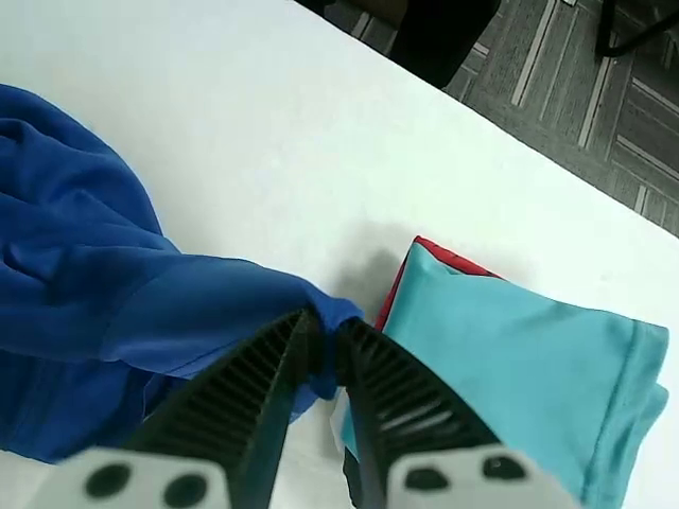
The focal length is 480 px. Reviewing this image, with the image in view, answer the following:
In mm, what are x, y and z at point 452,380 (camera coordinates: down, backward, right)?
(70, -269, 58)

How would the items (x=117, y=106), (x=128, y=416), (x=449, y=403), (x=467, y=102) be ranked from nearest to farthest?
(x=449, y=403) → (x=128, y=416) → (x=117, y=106) → (x=467, y=102)

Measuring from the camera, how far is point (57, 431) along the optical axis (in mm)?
251

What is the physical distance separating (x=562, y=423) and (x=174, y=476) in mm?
257

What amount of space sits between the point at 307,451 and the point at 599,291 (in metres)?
0.263

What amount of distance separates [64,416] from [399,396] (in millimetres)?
229

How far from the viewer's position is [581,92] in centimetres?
136.2

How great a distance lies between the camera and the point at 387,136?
370 mm

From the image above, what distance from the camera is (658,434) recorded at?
0.373 m

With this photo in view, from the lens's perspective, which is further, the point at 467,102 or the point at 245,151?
the point at 467,102

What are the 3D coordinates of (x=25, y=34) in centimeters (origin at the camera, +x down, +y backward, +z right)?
(-14.7, -31.7, -21.6)

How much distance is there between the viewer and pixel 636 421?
0.901 ft

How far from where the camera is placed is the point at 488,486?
71 mm

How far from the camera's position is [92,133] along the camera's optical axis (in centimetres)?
29.7

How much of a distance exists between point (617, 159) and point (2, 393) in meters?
1.476

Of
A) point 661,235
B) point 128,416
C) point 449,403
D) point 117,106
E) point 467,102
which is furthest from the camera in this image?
point 467,102

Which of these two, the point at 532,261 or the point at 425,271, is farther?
the point at 532,261

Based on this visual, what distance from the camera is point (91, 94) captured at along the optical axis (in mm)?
319

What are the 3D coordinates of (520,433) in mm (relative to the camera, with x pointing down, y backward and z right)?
(101, -271, 96)

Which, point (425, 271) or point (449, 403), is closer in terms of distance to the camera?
point (449, 403)

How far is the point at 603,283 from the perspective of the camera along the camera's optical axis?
1.285 feet

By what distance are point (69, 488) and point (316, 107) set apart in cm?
32.5

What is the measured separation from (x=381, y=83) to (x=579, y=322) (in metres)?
0.229
